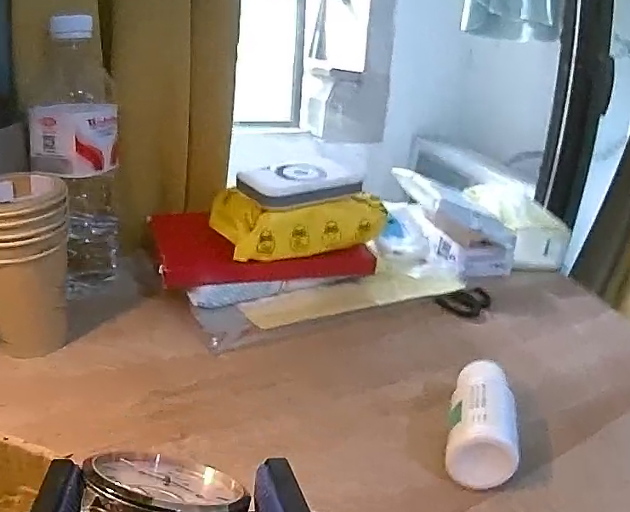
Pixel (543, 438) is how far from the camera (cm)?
32 centimetres.

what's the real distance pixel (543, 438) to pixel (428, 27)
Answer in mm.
2291 millimetres.

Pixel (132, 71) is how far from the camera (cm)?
39 centimetres.

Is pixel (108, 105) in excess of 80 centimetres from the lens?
No.

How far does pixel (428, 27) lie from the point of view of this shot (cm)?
225 centimetres.

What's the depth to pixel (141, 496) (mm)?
100 millimetres.

